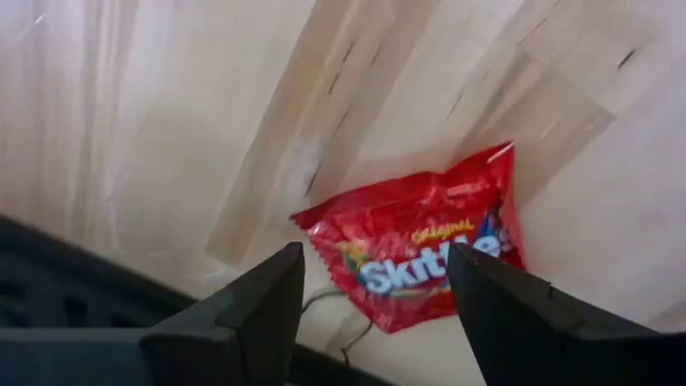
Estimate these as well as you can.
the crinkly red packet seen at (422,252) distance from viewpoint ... 12.4 centimeters
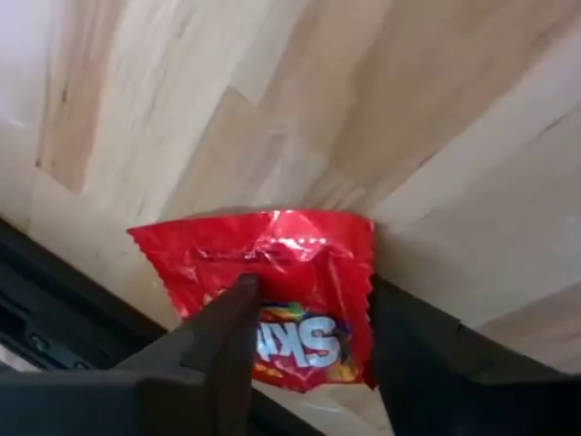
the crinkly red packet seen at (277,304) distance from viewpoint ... 10.7 centimeters
